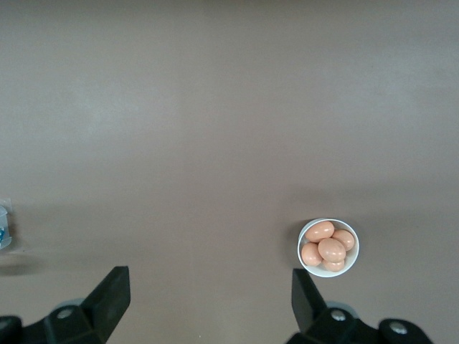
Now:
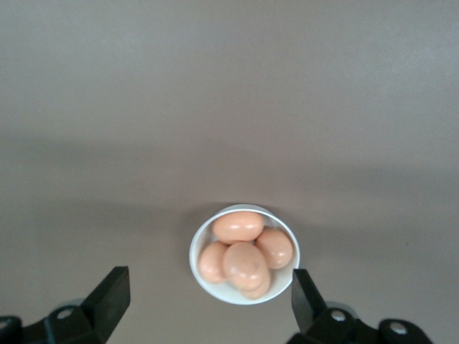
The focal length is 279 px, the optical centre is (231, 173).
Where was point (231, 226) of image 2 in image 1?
[315, 232]
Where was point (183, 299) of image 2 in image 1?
[288, 287]
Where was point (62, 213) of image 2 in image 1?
[209, 243]
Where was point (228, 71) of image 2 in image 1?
[299, 147]
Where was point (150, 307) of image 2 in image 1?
[268, 296]
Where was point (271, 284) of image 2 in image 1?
[344, 262]
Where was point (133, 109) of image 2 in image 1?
[249, 175]
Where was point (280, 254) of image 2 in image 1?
[348, 241]
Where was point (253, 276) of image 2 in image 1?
[339, 253]
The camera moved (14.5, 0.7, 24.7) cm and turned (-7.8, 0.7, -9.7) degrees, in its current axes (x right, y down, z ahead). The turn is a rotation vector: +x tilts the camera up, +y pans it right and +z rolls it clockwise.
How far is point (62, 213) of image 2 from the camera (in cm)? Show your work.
Same point in image 1: (209, 243)
Lens distortion: small
Corrected for the turn = (209, 243) rotated by (7.8, -0.7, 9.7) degrees = (198, 199)
Parallax in x = 198 - 62 = 136 px
Pixels from centre = 198 - 231 = -33 px
Depth = (focal length * move right - pixels from centre * move ahead) / parallax = (279 * 14.5 - (-33) * 24.7) / 136 = (4045.5 - (-815.1)) / 136 = 4860.6 / 136 = 35.7 cm
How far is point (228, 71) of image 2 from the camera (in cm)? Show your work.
Same point in image 1: (299, 147)
Lens distortion: small
Corrected for the turn = (299, 147) rotated by (7.8, -0.7, 9.7) degrees = (303, 120)
Parallax in x = 303 - 228 = 75 px
Pixels from centre = 303 - 231 = 72 px
Depth = (focal length * move right - pixels from centre * move ahead) / parallax = (279 * 14.5 - 72 * 24.7) / 75 = (4045.5 - 1778.4) / 75 = 2267.1 / 75 = 30.2 cm
